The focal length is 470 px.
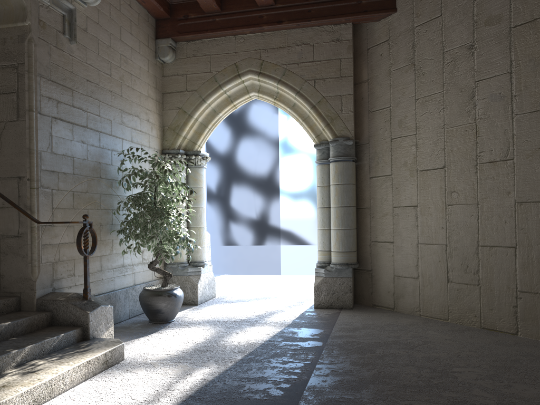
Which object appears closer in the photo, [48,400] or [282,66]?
[48,400]

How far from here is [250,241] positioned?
6985 millimetres

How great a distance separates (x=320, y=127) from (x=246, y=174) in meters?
2.24

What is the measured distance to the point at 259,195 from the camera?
6950mm

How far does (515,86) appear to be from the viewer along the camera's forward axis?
357 centimetres

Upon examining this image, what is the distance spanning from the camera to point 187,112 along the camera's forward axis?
520 cm

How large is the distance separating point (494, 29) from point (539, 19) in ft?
1.15

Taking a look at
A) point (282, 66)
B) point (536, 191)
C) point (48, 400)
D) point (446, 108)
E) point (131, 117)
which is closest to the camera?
point (48, 400)

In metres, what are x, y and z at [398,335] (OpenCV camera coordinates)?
(1.01, 0.87, 3.68)

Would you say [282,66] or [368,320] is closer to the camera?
[368,320]

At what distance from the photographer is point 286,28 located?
489 centimetres

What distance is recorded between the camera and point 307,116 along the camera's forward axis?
505cm

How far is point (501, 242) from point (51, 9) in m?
3.89

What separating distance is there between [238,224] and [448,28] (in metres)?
3.98

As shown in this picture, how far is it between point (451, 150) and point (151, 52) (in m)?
3.25

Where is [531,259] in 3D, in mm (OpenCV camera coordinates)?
(1950, 261, 3487)

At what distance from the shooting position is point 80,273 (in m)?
3.78

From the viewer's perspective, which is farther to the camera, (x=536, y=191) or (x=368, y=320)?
(x=368, y=320)

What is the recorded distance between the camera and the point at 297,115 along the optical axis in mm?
5083

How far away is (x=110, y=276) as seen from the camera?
4206 mm

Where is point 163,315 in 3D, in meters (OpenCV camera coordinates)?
(-0.96, 0.82, 4.20)

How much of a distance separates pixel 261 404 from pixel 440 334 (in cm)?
194

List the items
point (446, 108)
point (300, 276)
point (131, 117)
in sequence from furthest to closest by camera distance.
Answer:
point (300, 276) > point (131, 117) > point (446, 108)
